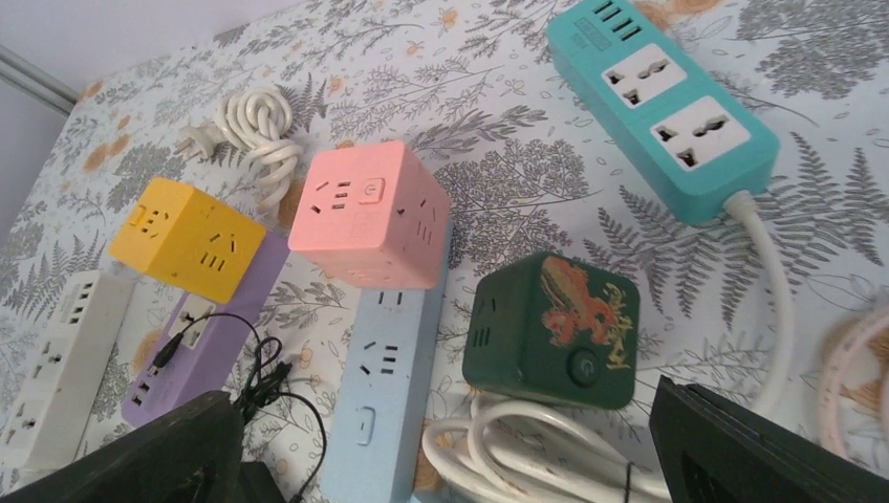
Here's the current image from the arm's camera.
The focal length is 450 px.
Query: Which side of the teal power strip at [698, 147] needs a block so the dark green cube socket at [554, 325] can't slide sideways into it, left or right, from the camera's view?
Result: Left.
Query: Moving the teal power strip away from the photo's centre by pushing: which side is the pusher on, right or left?
Result: Left.
Query: When shrinking the frame from the right edge only, which survives the crop longest, the yellow cube at [187, 241] or the dark green cube socket at [554, 325]?
Result: The yellow cube.
Query: For someone standing opposite the camera and facing it, is the yellow cube at [187, 241] to their left or right of the pink cube socket at [368, 231]?
Result: Right.
Query: Were both items moved onto the same ray from the camera without changing their distances, which would be the occluder, the yellow cube at [187, 241] or the dark green cube socket at [554, 325]?
Result: The dark green cube socket.
